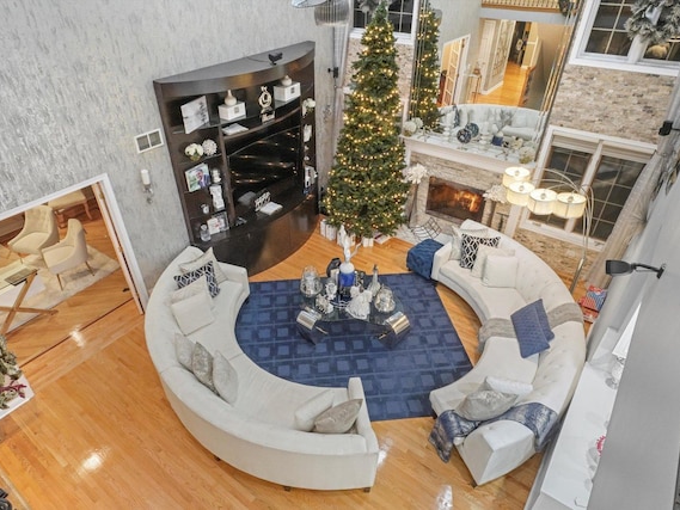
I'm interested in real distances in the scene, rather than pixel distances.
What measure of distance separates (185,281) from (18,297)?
2460mm

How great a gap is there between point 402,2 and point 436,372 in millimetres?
5434

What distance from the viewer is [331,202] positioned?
732 cm

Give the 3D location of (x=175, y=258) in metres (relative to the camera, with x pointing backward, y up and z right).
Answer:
(-6.05, -0.05, -2.32)

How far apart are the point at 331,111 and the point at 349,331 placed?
13.7 ft

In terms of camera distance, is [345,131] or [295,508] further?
[345,131]

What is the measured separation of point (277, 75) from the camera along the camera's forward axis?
5.77 meters

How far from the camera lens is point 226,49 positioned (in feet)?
18.7

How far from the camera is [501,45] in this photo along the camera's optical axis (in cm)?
941

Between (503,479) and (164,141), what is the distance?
5352 millimetres

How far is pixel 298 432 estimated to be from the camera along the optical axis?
3.84 metres

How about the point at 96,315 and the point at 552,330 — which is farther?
the point at 96,315

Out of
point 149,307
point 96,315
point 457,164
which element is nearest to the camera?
point 149,307

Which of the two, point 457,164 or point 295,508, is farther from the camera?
point 457,164

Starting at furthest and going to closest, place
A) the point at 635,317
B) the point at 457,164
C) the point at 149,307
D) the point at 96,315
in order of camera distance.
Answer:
the point at 457,164 > the point at 96,315 > the point at 149,307 > the point at 635,317

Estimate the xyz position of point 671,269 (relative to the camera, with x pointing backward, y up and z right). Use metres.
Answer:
(-2.29, -0.07, 1.69)

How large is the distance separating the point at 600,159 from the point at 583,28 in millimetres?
1666

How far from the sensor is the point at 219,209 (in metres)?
6.32

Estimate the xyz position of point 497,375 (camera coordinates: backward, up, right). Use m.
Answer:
(-4.82, -1.32, 1.71)

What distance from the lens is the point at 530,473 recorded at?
14.4 feet

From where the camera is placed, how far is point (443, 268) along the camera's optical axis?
644 cm

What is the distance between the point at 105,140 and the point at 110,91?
53 centimetres

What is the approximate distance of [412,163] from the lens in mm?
7596
